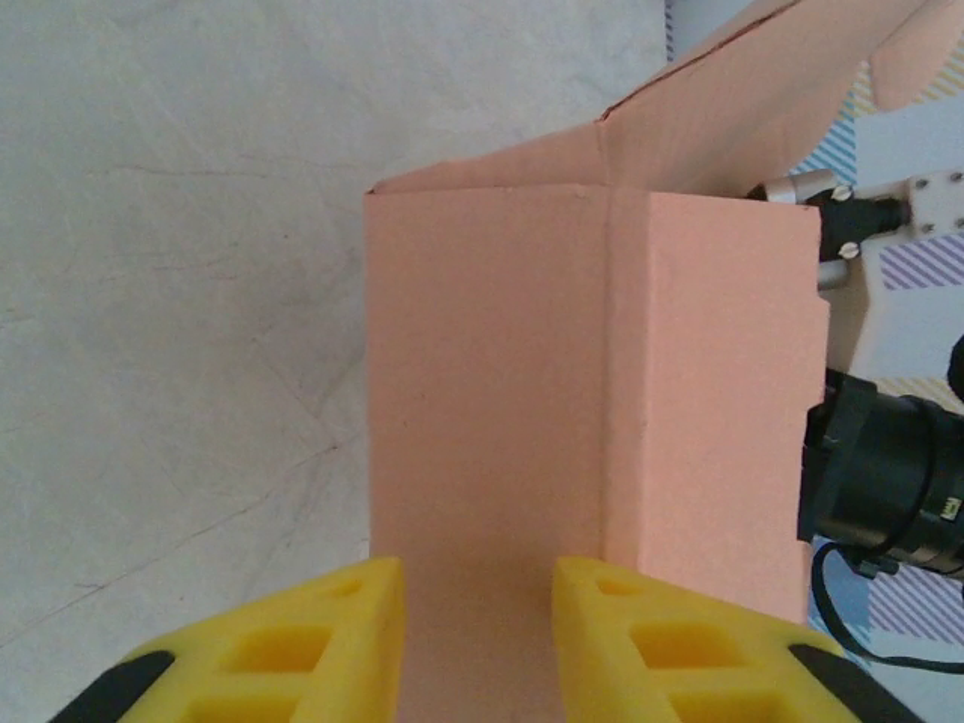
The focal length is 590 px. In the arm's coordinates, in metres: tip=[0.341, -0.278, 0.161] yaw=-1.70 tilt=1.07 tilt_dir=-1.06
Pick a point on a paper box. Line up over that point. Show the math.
Paper box: pixel (497, 408)
Where the gripper would land: (440, 580)
Offset right in the image ≈ 0.000 m
Offset up in the image ≈ 0.027 m
Image right, in the arm's axes = (cos(yaw), sin(yaw)) = (cos(-1.70), sin(-1.70)) = (-0.129, -0.992)
Image up, in the arm's axes = (-sin(yaw), cos(yaw)) = (0.992, -0.129)
Move = offset right × image right + offset up × image up = 0.000 × (-0.129, -0.992) + 0.027 × (0.992, -0.129) = (0.027, -0.003) m
Goal = tip + move = (0.341, -0.278) + (0.027, -0.003) = (0.368, -0.281) m
Distance to move = √(0.027² + (-0.003)²) = 0.027 m
Lined up before the move (within 0.02 m)? 0.027 ≥ 0.02, so no
